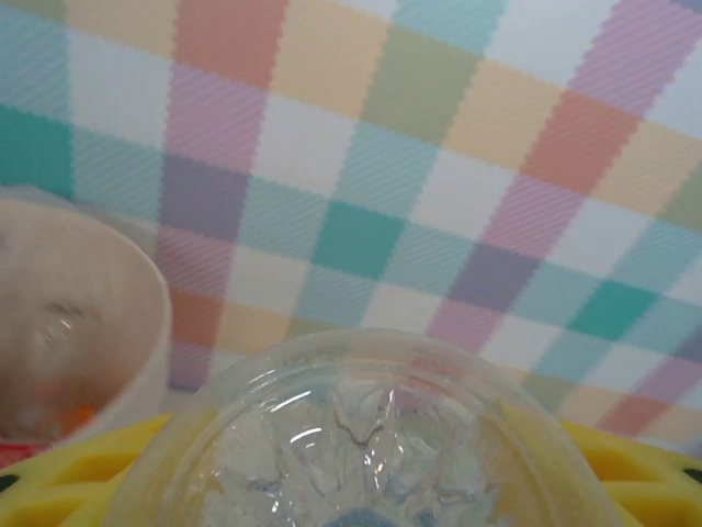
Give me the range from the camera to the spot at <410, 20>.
roughly 36.5 cm
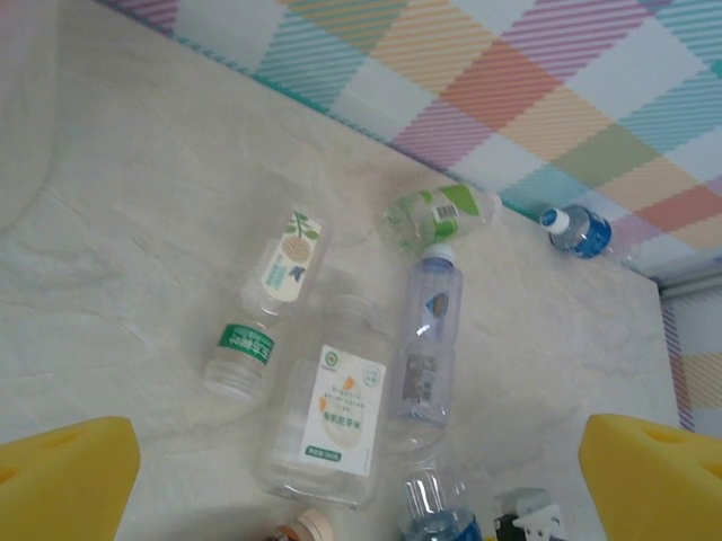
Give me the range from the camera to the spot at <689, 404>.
roughly 72.3 cm
